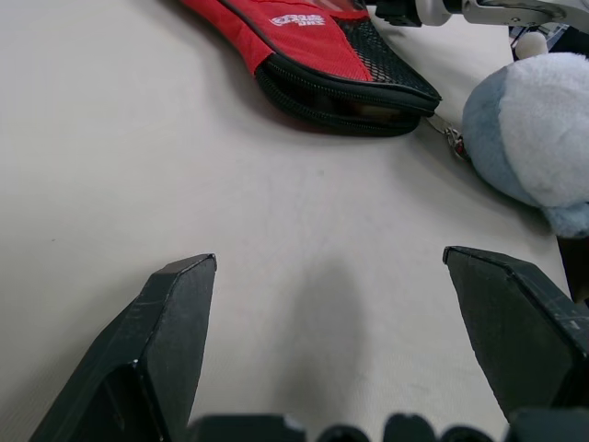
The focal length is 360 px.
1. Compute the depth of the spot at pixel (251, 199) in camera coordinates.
14.8 cm
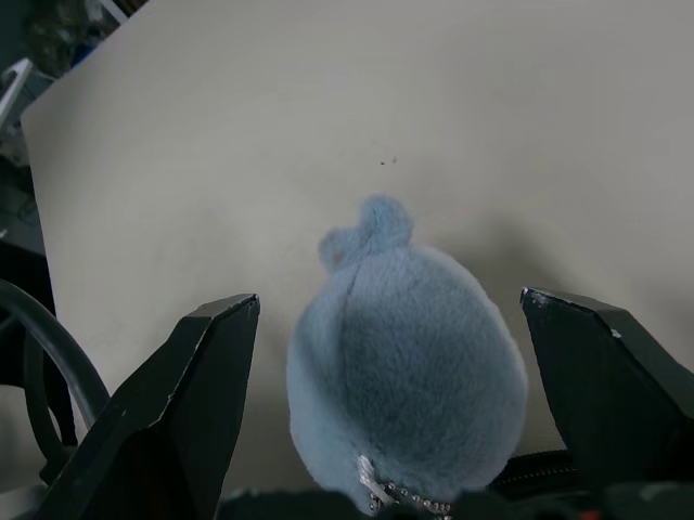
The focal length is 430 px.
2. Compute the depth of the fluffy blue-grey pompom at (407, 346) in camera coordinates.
9.5 cm
